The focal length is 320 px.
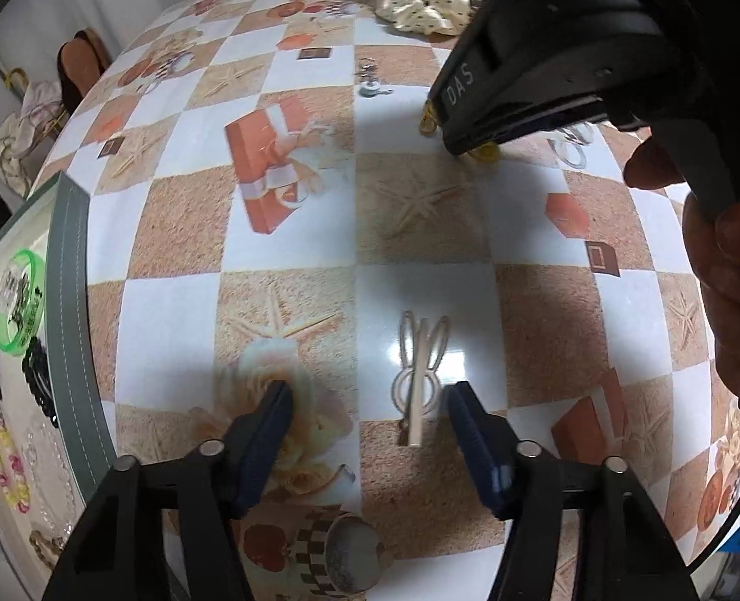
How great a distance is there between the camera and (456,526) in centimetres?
10.8

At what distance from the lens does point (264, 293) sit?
136mm

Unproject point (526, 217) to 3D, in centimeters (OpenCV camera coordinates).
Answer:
(8.3, -4.4, 14.9)

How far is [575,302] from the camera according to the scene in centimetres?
13.6

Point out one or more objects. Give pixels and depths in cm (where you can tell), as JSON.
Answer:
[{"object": "grey-edged jewelry tray", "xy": [67, 324]}, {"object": "cream hair clip", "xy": [418, 370], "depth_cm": 12.8}, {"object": "green bangle", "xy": [19, 304]}, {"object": "yellow pendant", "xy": [485, 154], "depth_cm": 15.8}]

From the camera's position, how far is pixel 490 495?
0.200ft

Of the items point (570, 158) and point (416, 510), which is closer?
point (416, 510)

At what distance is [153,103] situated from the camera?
0.179 meters

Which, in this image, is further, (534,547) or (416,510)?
(416,510)

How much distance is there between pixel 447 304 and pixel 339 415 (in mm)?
66

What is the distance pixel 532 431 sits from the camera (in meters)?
0.120

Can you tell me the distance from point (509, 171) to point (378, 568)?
214 millimetres

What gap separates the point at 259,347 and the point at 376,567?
0.113m

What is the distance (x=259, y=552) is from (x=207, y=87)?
0.989ft

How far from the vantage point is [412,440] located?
119 mm

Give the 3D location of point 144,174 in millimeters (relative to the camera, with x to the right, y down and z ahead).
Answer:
(-148, -83, 156)

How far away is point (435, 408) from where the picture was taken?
12.3 centimetres

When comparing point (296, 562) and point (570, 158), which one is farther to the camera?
point (570, 158)
